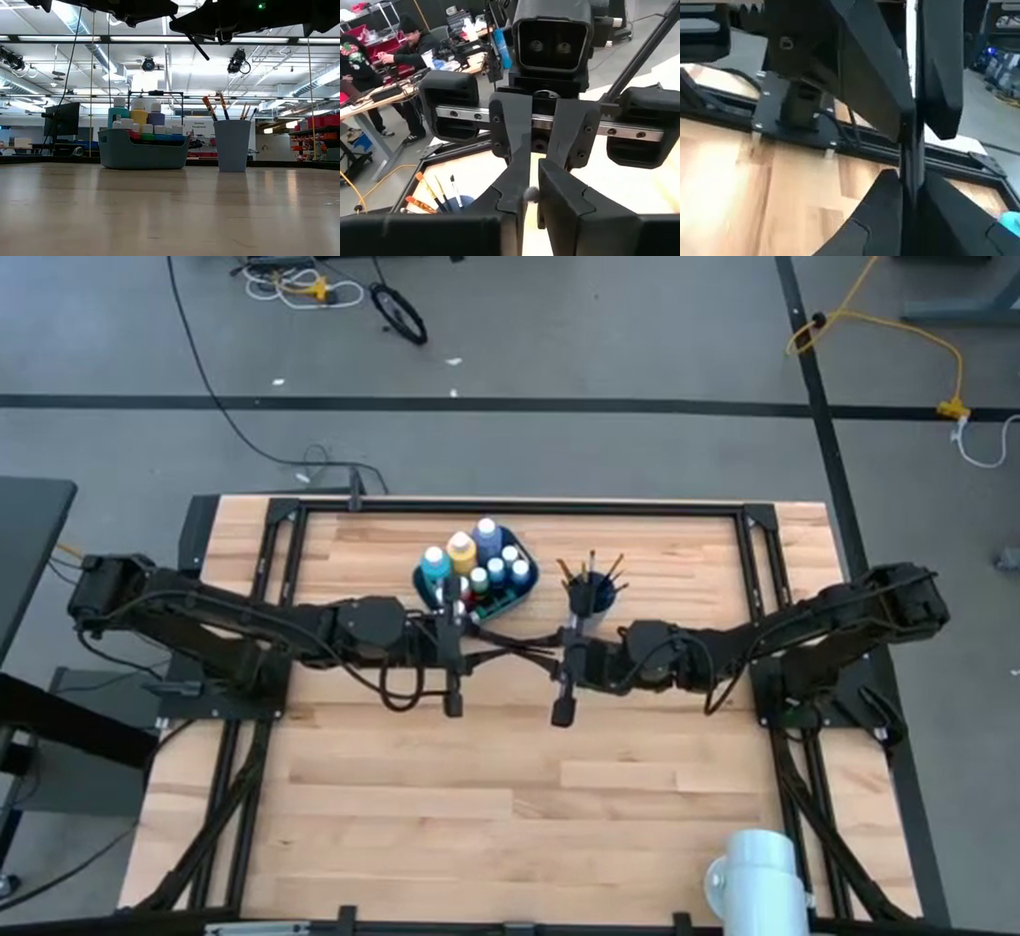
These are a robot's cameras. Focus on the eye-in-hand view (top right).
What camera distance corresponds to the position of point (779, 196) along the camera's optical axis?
17.99 inches

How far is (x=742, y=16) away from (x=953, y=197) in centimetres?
11.8

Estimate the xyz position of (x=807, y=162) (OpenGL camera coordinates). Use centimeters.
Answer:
(-5.9, -4.9, -53.5)

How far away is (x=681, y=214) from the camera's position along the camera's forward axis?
38.8 centimetres

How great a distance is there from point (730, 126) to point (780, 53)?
0.427 meters

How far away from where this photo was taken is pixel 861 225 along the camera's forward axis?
0.072m

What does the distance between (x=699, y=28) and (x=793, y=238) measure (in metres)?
0.288

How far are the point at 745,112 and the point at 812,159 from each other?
0.118 metres

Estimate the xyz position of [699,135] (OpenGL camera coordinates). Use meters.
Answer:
(-0.197, -0.011, -0.512)

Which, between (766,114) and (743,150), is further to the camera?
(766,114)

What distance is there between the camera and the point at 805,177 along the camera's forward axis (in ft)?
1.658

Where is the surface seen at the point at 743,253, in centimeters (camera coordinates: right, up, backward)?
(-10.3, -12.2, -36.8)

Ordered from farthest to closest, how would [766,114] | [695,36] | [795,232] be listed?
1. [766,114]
2. [795,232]
3. [695,36]

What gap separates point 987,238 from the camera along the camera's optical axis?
6.5cm

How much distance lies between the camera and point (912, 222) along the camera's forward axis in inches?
3.57

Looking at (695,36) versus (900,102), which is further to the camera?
(695,36)

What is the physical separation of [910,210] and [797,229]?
0.346m

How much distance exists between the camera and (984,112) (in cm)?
383.5

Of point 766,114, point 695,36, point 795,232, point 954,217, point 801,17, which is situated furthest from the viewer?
point 766,114

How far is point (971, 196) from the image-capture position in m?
0.598

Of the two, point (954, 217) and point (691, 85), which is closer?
point (954, 217)

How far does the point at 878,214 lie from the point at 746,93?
602 millimetres

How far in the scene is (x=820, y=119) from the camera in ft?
1.940
